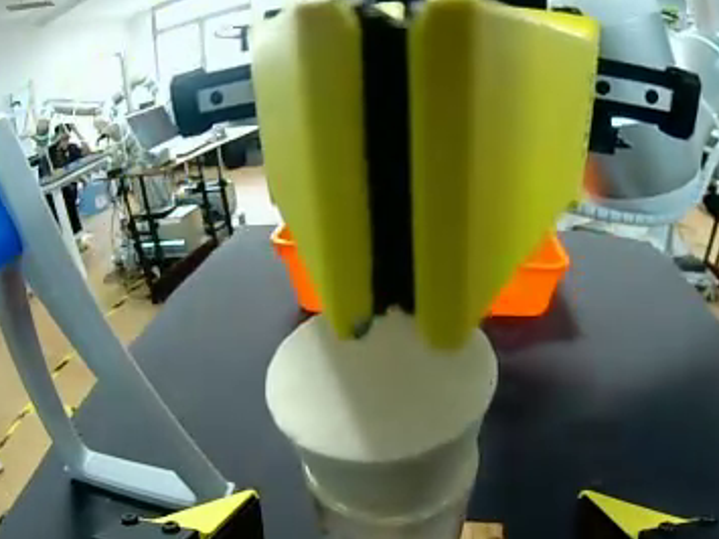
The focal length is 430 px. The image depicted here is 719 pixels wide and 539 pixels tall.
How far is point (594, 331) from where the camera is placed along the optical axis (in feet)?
1.279

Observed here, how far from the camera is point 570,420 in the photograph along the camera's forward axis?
0.965 feet

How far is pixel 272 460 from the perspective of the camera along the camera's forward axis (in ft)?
0.960

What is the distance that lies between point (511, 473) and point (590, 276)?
325 millimetres

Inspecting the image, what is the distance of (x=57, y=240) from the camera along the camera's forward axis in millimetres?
176

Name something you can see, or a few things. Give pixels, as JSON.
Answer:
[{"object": "pale stopper", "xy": [379, 422]}]

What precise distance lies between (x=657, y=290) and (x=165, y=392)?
1.896 ft

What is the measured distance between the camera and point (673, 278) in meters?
0.477

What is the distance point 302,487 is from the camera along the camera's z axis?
0.270m

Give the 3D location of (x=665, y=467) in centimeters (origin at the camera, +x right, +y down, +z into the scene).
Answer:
(22.7, 14.1, 23.6)

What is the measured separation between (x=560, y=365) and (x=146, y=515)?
1.209 ft

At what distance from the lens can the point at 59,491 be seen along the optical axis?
0.870 feet

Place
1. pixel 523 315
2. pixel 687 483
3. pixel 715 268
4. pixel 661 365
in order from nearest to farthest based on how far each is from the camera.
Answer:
pixel 687 483, pixel 661 365, pixel 523 315, pixel 715 268

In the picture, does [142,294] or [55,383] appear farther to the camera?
[142,294]

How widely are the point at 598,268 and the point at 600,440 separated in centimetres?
30.2

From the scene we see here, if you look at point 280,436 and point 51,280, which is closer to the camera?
point 51,280

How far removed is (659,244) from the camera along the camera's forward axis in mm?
2007

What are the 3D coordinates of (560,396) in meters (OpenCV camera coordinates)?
(0.166, 0.102, 0.318)
